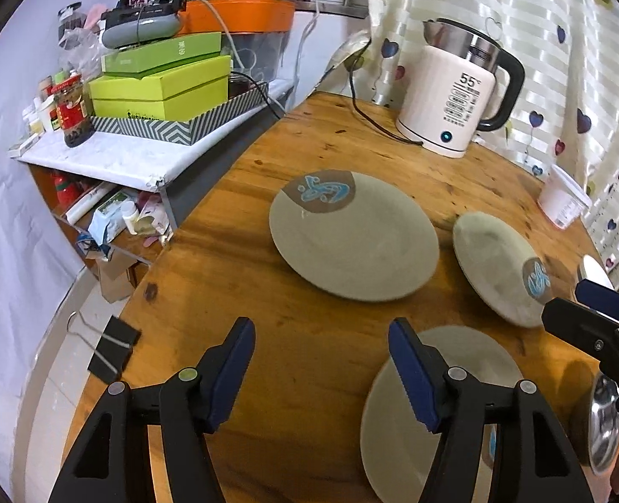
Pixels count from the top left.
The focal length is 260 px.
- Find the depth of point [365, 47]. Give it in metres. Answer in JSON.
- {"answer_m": 0.383}
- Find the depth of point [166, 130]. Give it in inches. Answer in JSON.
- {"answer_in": 11.7}
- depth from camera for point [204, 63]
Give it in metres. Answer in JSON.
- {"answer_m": 0.287}
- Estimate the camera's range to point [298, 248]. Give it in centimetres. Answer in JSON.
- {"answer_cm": 19.7}
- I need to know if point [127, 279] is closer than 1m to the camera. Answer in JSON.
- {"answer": true}
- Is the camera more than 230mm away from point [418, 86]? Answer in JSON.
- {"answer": true}
